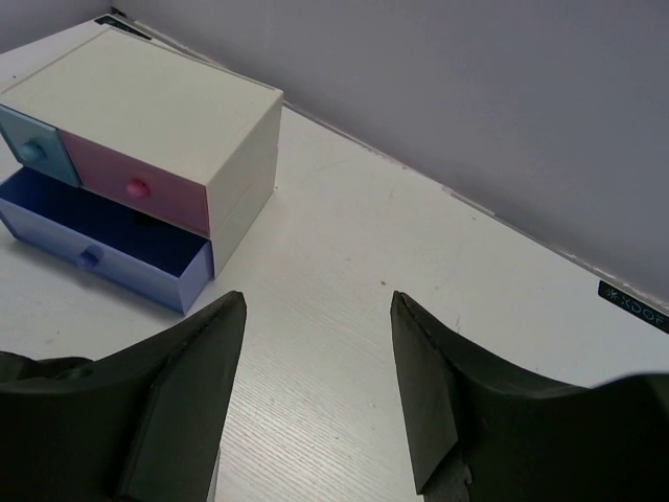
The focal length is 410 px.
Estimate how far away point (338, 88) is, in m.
0.676
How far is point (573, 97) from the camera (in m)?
0.509
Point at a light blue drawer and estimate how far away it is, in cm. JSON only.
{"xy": [33, 141], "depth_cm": 39.6}
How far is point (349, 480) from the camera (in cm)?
39.2
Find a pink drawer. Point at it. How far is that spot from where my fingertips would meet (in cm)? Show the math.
Where the fingertips would meet: at (317, 302), depth ~ 14.9 cm
Pink drawer: at (121, 178), depth ~ 39.9 cm
Ahead = object depth - fingertip depth = 39.9 - 14.9 = 25.0 cm
Right of the fingertips ~ -20.3 cm
Down from the fingertips ~ -9.4 cm
Distance = sqrt(ahead**2 + right**2 + down**2) = sqrt(25.0**2 + (-20.3)**2 + (-9.4)**2) = 33.5 cm
